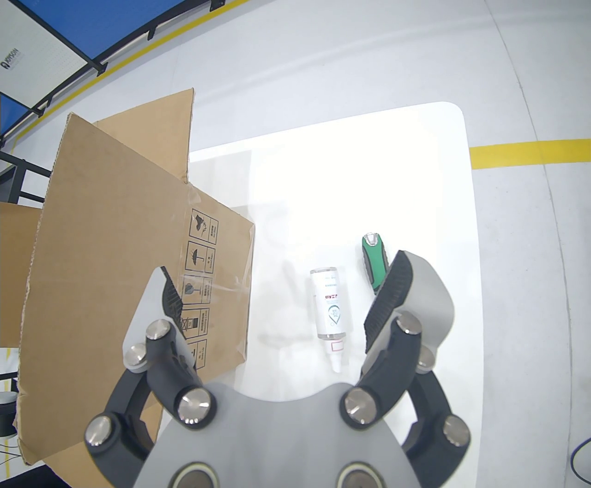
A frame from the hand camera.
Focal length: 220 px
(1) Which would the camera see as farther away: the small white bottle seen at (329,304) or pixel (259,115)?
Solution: Pixel (259,115)
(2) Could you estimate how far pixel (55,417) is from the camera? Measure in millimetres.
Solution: 133 millimetres
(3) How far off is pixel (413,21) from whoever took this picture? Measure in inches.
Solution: 41.1 inches
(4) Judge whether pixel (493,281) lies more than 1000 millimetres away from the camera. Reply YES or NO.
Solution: NO
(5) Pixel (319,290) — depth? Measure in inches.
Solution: 12.1 inches
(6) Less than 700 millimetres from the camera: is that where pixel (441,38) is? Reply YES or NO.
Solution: NO
